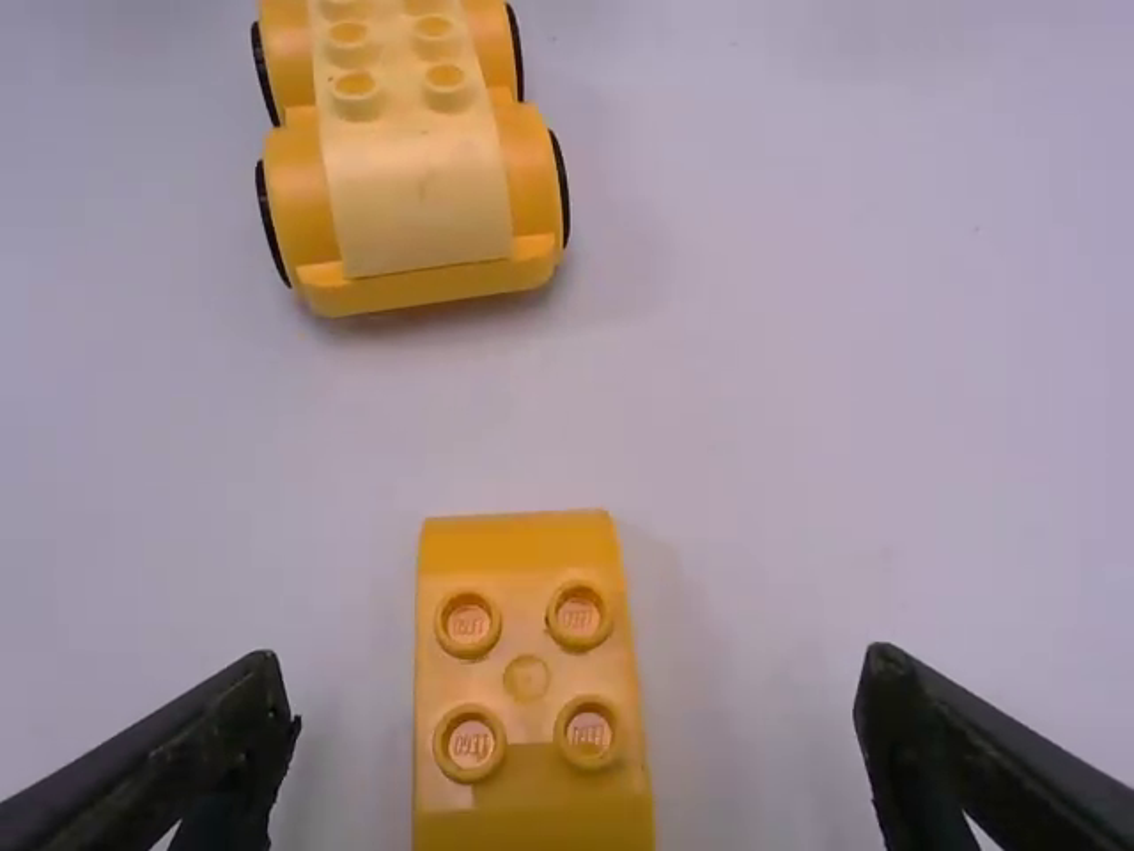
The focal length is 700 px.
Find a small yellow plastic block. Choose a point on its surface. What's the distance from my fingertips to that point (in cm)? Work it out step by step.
Where the fingertips would meet: pixel (574, 688), depth ≈ 9.5 cm
Small yellow plastic block: pixel (528, 740), depth ≈ 9.1 cm
Ahead = object depth - fingertip depth = 9.1 - 9.5 = -0.4 cm
Right of the fingertips ≈ -0.6 cm
Down from the fingertips ≈ 0.5 cm
Distance = sqrt(ahead^2 + right^2 + down^2) = sqrt((-0.4)^2 + (-0.6)^2 + 0.5^2) = 0.9 cm
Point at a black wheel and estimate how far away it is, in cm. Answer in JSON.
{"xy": [261, 187], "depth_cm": 13.3}
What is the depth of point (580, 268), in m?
0.16
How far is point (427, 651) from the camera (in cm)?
9.7
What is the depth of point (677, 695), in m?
0.12
